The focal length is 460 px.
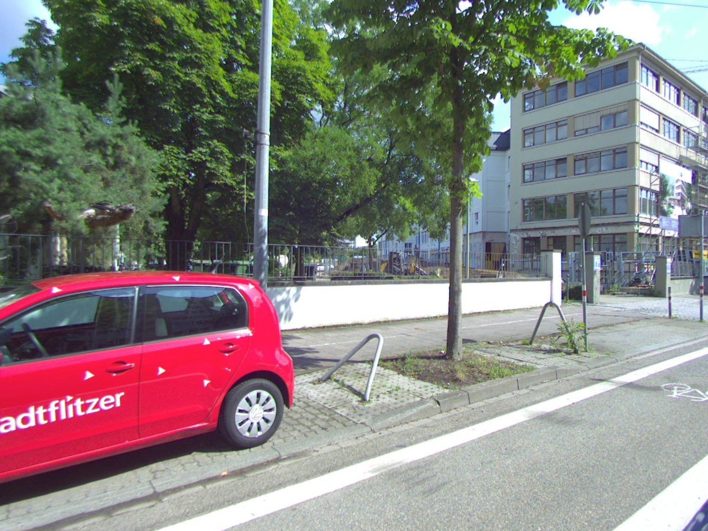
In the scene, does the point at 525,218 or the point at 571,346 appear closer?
the point at 571,346

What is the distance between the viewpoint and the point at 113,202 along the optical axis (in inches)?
436

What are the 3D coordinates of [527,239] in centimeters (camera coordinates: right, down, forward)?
(1922, -272, 5079)

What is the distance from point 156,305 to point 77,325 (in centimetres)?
127

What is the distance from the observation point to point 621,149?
142 feet

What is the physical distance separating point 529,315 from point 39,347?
11.8 meters

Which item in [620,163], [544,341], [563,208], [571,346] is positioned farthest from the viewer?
[563,208]

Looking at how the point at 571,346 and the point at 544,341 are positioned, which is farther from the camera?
the point at 544,341

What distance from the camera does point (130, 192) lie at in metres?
12.4

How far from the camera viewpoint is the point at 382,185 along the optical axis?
2011 cm

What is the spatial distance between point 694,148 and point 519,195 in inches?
776

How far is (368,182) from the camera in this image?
1798 centimetres

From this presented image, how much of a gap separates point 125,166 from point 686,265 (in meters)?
26.6

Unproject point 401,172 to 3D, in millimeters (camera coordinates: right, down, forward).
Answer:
(2533, -4771, 24523)

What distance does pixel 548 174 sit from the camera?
49.4 meters

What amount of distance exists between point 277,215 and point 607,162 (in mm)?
39406

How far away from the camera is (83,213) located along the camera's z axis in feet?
30.7

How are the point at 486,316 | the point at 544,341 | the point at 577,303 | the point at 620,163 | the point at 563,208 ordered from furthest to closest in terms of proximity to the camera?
the point at 563,208 → the point at 620,163 → the point at 577,303 → the point at 486,316 → the point at 544,341

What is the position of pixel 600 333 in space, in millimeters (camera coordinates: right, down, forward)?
(5604, 1482, 10452)

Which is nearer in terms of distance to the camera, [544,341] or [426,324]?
[544,341]

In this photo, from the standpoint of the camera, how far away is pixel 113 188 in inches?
480

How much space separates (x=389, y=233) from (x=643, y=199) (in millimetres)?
28693

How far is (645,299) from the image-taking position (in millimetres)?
20231
